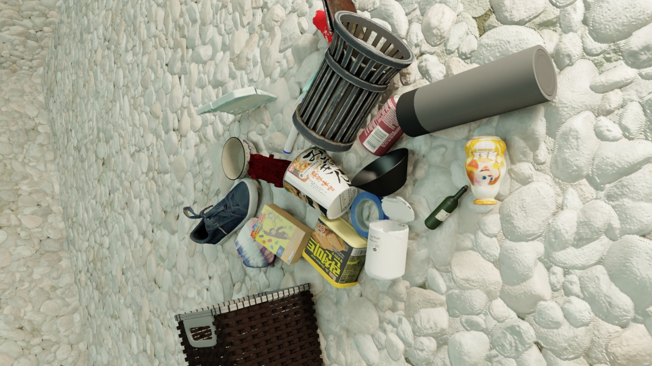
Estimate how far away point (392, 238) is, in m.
0.841
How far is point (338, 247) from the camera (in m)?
0.951
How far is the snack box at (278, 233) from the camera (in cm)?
110.9
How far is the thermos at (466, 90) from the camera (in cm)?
75.3
